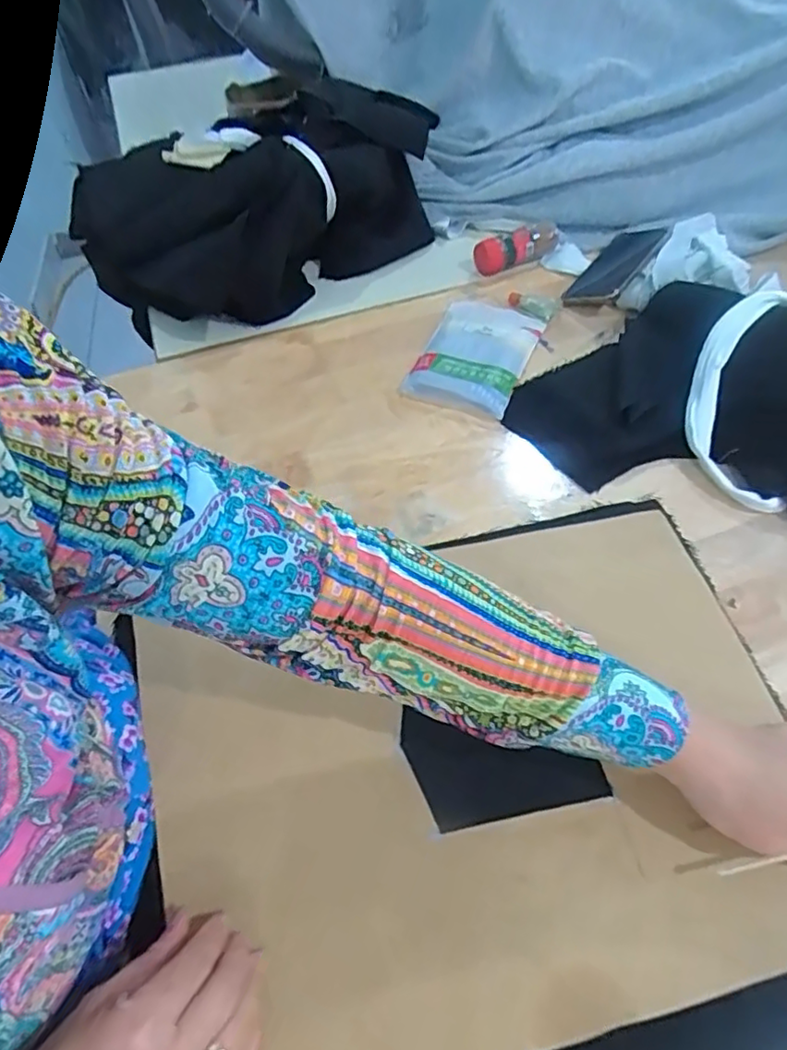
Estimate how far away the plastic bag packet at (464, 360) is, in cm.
67.3
